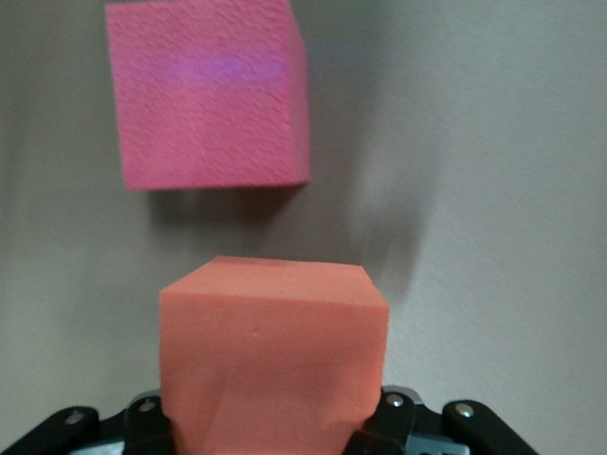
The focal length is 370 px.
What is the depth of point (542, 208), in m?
0.169
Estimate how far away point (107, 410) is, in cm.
20.5
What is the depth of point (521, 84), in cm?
16.2
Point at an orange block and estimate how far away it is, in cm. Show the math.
Position in the image: (272, 345)
Endpoints: (160, 355), (383, 355)
Apparent span = 383 − 160 = 223 px
Physical span ≈ 6.0 cm
Distance from the camera = focal length × physical span / apparent span = 370 × 6.0 / 223 = 10.0 cm
